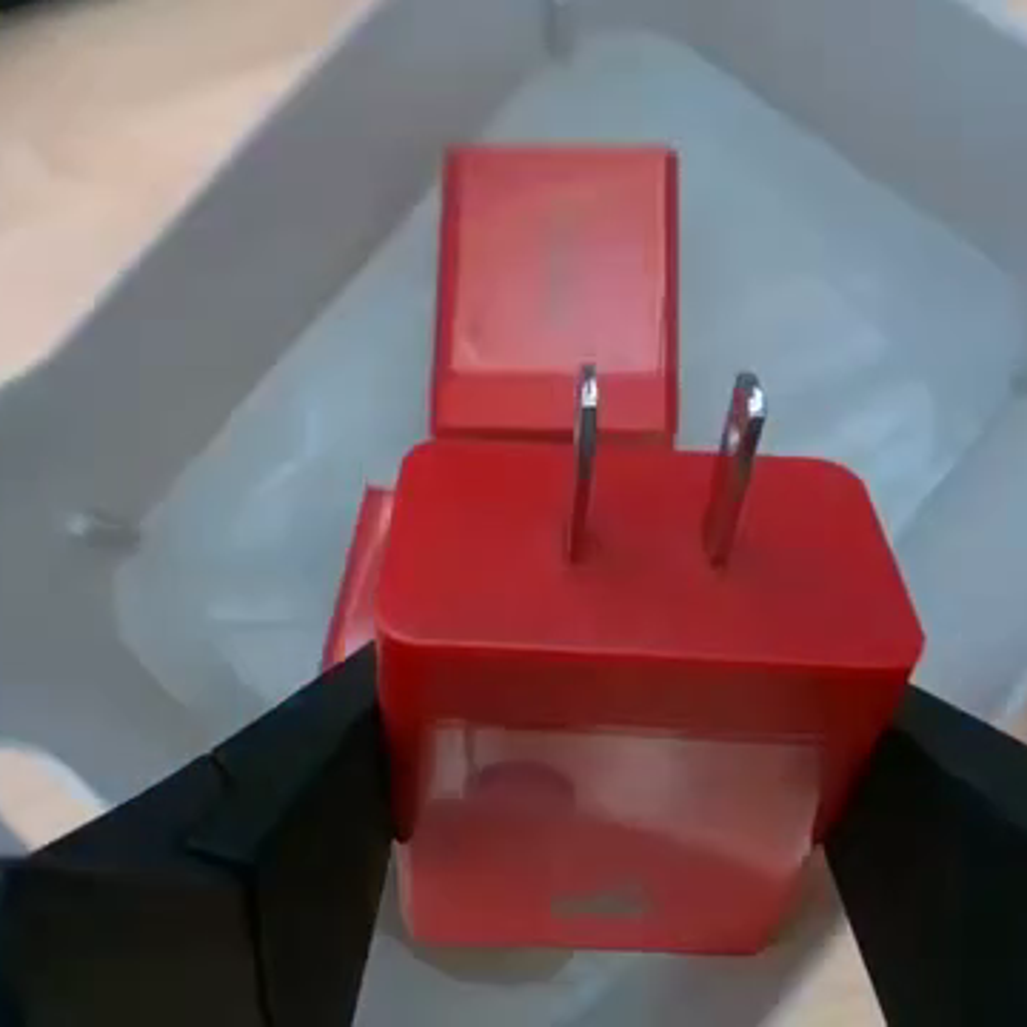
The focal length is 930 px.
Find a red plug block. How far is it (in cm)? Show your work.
Pixel: (649, 660)
Endpoints: (379, 658), (910, 668)
Span in the image = sqrt((910 - 379)**2 + (668 - 658)**2) = 531 px
Real span ~ 4.3 cm
Depth = focal length * real span / span in the image = 930 * 4.3 / 531 = 7.5 cm
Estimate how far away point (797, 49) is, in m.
0.191
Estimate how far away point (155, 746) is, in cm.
17.4
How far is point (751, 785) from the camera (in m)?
0.084
